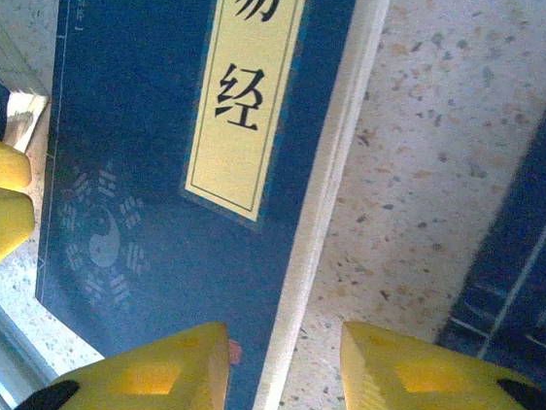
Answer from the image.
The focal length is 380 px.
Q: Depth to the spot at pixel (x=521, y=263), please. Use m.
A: 0.088 m
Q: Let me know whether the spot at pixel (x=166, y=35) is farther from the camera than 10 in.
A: no
